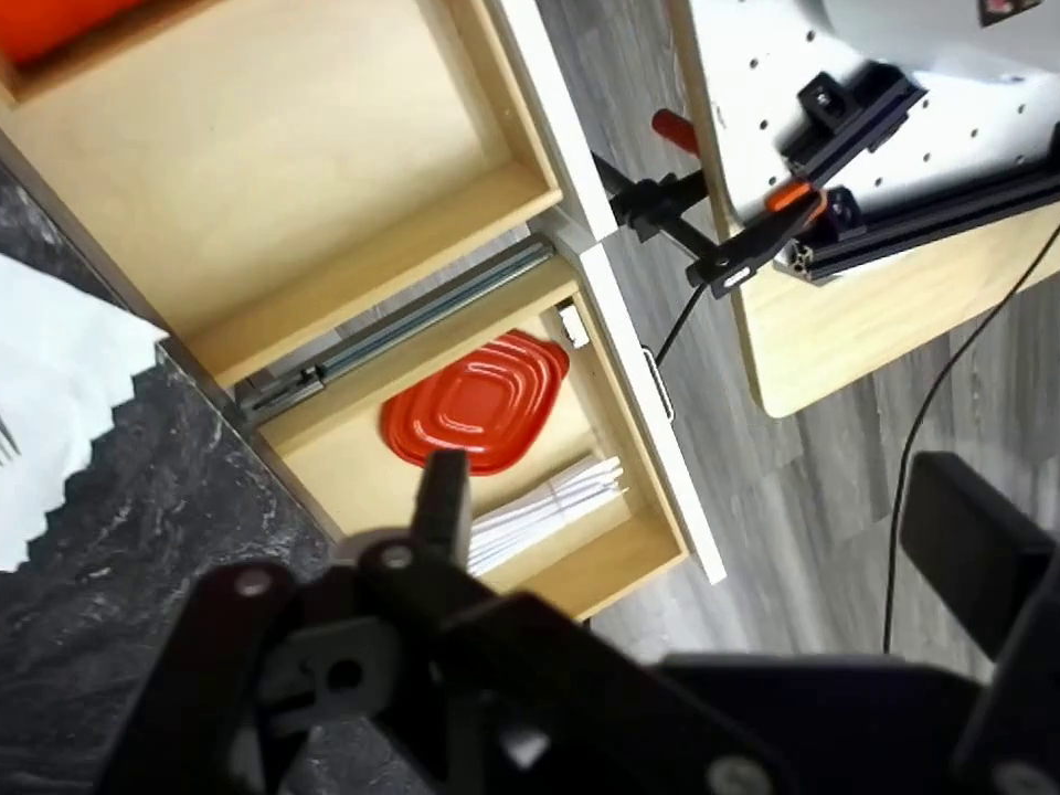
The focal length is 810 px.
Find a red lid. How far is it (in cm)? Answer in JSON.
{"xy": [477, 410], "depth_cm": 76.2}
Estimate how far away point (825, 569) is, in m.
2.426
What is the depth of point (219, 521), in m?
0.551
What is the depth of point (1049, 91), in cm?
58.1
